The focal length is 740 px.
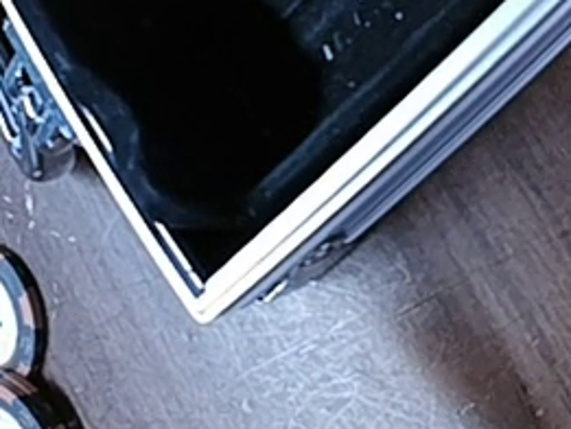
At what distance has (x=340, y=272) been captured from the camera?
135mm

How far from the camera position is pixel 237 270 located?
0.107 metres

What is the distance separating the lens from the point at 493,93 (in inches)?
4.13

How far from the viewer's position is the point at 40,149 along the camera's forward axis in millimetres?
141

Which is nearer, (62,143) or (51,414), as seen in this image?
(62,143)

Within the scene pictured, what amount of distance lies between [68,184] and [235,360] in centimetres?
5.7

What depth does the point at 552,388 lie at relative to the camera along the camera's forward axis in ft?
0.386

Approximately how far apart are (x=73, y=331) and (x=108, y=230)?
28mm

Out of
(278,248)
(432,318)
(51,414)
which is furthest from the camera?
(51,414)

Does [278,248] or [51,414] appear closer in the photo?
[278,248]

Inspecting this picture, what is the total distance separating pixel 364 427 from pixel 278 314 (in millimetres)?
27

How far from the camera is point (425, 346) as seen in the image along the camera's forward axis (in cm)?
12.8

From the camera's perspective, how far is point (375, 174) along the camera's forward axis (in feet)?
0.313

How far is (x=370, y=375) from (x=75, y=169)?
81 millimetres

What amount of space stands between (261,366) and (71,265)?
0.054 meters

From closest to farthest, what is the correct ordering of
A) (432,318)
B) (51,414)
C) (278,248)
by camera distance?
(278,248) < (432,318) < (51,414)

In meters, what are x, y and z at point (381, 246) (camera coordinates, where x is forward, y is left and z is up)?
(0.131, -0.017, -0.006)

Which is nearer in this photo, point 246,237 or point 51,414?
point 246,237

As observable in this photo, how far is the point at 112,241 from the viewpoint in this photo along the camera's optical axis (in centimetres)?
16.3

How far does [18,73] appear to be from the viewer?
0.132 m

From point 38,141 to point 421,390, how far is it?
84 millimetres

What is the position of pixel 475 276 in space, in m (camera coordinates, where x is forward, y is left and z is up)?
(0.123, -0.032, -0.011)

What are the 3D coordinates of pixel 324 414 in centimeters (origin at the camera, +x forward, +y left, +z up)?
(14.0, -0.7, -3.9)
